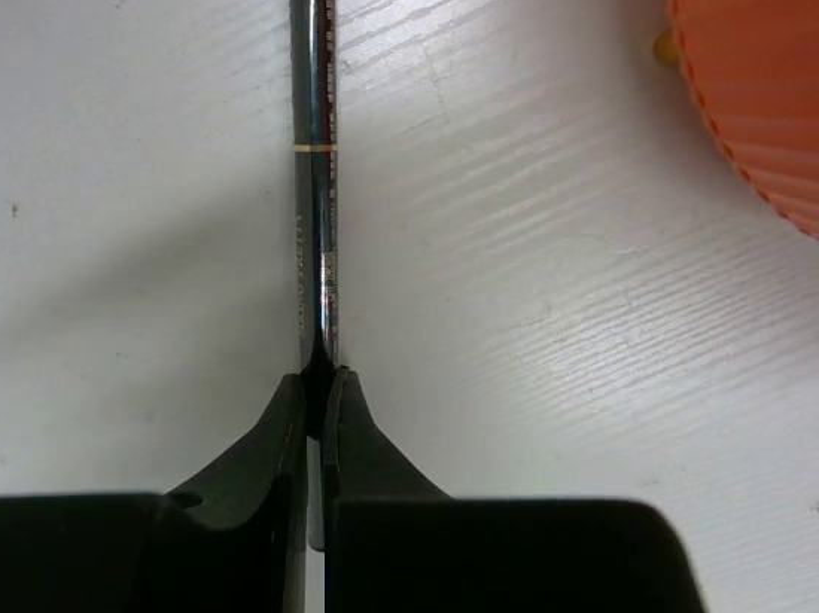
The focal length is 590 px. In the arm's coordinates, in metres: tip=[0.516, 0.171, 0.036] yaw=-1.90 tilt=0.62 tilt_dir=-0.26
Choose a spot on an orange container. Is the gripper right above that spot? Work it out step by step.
Orange container: at (740, 3)
Where the gripper would land: (325, 382)
Gap right in the picture ≈ 0.069 m
Gap up in the picture ≈ 0.079 m
Picture right, in the arm's axes = (cos(yaw), sin(yaw)) = (cos(-1.90), sin(-1.90)) = (-0.323, -0.946)
Picture up, in the arm's axes = (-sin(yaw), cos(yaw)) = (0.946, -0.323)
Move = gap right · picture right + gap up · picture up = 0.069 · (-0.323, -0.946) + 0.079 · (0.946, -0.323) = (0.052, -0.091) m
New position = tip + move = (0.516, 0.171) + (0.052, -0.091) = (0.568, 0.080) m
Distance to move = √(0.052² + (-0.091)²) = 0.105 m
Lined up (within 0.02 m)? 0.105 ≥ 0.02, so no
